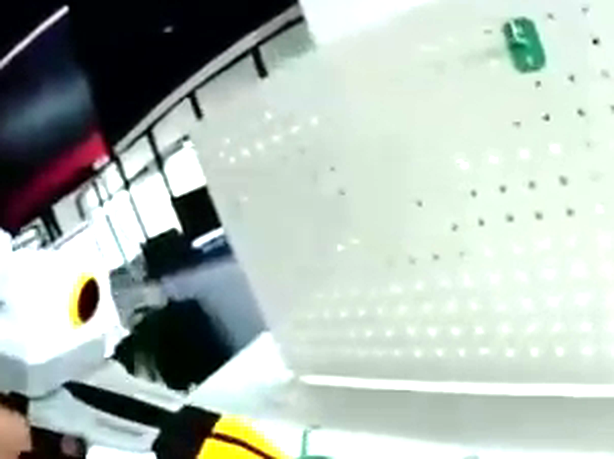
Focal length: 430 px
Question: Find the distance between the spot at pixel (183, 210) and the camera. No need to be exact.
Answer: 3.1 m

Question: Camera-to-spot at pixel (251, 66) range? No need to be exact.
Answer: 4.2 m

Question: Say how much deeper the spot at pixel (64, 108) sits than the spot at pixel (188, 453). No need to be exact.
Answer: 0.5 m

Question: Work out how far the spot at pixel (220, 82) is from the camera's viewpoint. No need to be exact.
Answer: 4.4 m

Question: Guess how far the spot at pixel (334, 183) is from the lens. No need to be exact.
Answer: 0.4 m

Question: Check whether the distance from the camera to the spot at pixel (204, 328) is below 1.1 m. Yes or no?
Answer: no

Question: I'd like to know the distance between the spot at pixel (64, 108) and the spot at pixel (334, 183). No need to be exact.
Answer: 0.6 m

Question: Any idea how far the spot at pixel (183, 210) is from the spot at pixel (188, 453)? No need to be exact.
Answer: 3.1 m

